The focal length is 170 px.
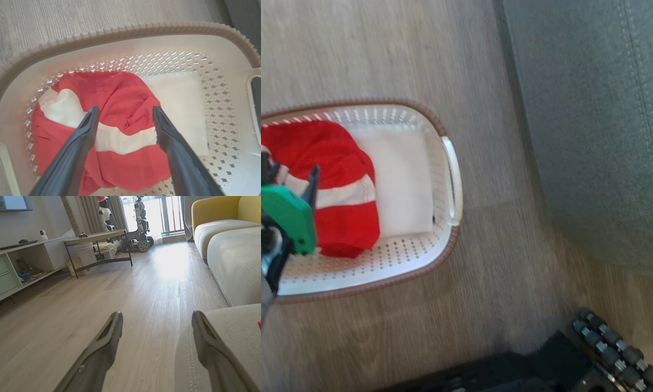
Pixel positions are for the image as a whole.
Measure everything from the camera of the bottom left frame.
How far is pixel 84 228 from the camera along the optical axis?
11.510 ft

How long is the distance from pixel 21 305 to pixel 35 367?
1126 millimetres

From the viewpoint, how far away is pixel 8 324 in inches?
58.02

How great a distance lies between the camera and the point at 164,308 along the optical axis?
3.683 feet

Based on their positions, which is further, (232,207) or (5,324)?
(232,207)

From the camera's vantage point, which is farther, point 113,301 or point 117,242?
point 117,242

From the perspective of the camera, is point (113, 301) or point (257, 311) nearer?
point (257, 311)

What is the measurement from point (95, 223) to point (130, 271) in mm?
2000

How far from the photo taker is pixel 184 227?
3282mm

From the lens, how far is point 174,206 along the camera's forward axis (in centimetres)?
348.9

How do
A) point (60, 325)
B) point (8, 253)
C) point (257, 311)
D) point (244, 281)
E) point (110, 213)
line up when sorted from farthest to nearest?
point (110, 213)
point (8, 253)
point (60, 325)
point (244, 281)
point (257, 311)

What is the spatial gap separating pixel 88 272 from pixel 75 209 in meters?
1.596

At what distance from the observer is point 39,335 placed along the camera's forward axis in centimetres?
119.7

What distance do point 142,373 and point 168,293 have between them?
736 millimetres

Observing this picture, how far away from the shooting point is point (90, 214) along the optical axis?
3.551m

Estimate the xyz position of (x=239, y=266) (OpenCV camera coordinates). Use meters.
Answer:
(0.459, -0.115, 0.682)

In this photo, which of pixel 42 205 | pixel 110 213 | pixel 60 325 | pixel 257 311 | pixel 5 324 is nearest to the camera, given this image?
pixel 257 311

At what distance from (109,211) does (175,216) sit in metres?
1.353

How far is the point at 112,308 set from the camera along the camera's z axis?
4.256 feet

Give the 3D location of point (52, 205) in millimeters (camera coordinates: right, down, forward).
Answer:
(-1178, -1345, 2789)

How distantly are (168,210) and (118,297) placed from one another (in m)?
2.900

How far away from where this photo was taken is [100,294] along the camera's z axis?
5.380 feet

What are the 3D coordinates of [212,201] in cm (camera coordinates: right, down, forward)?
(118.2, -134.2, 233.6)
